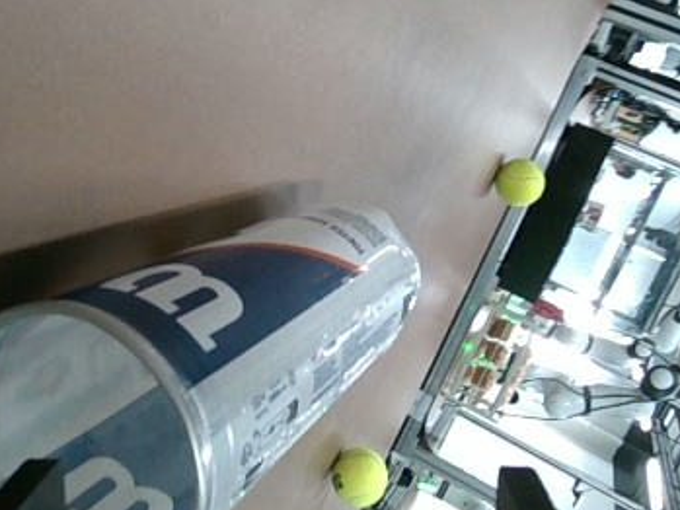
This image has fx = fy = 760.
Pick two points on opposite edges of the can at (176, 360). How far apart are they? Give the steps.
True size ≈ 6.8 cm
Opposite edges: (101, 285), (276, 460)
Size in pixels = √((276 - 101)² + (460 - 285)²) = 247 px
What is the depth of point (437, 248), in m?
0.867
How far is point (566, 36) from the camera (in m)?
1.077
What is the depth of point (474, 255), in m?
1.300
